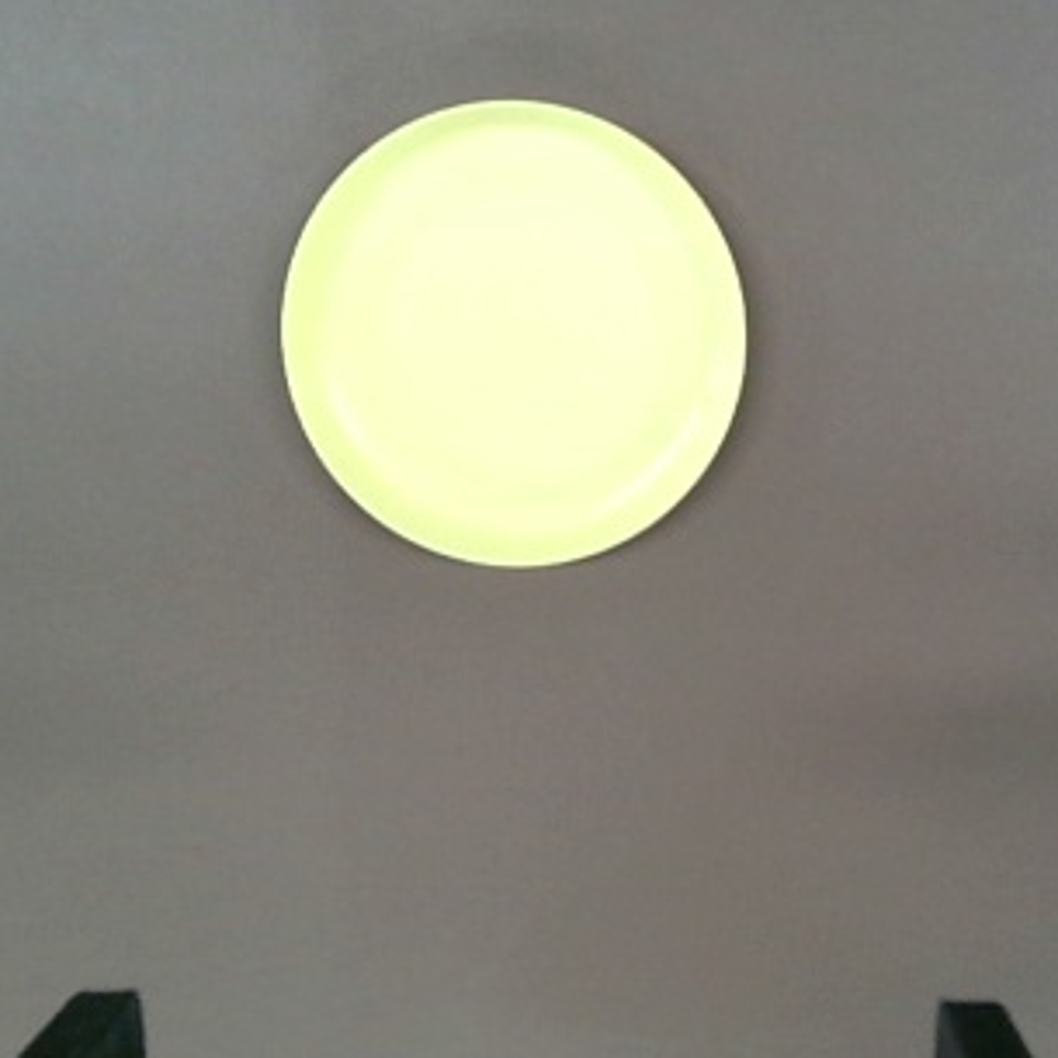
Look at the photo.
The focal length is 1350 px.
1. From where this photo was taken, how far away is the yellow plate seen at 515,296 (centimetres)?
54.3
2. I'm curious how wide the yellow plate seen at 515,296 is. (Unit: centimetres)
18.5
